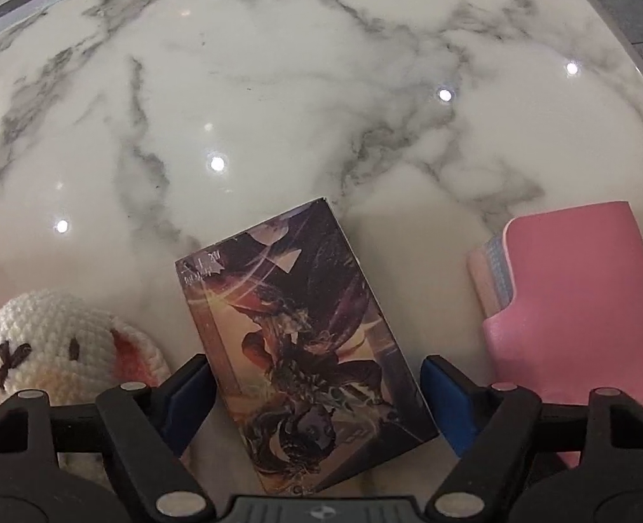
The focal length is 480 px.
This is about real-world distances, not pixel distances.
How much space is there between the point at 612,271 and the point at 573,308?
0.072 feet

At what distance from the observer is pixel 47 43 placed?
22.4cm

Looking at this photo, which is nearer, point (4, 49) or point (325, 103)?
point (325, 103)

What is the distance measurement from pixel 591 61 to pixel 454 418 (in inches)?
7.88

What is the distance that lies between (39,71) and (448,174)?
0.737 ft

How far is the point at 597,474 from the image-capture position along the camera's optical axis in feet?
0.200

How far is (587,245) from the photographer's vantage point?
14.5 cm

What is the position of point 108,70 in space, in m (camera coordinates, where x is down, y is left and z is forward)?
(-0.097, 0.109, 0.213)

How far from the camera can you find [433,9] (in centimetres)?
21.5

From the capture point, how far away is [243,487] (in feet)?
0.501

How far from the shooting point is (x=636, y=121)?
0.192 meters

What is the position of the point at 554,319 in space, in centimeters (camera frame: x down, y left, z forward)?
(1.9, -7.4, 13.9)

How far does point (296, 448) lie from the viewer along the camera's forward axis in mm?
130

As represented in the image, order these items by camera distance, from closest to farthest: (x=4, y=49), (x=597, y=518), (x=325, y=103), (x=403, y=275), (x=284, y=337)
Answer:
(x=597, y=518) < (x=284, y=337) < (x=403, y=275) < (x=325, y=103) < (x=4, y=49)

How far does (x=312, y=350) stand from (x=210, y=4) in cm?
19.3

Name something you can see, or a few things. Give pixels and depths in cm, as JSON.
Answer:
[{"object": "dark illustrated box", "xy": [304, 338], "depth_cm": 13.9}, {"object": "crocheted white bunny", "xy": [60, 344], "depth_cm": 13.0}, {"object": "marble table", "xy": [257, 83], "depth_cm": 20.4}]

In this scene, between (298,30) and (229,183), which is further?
(298,30)

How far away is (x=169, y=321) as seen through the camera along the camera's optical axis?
0.565 feet
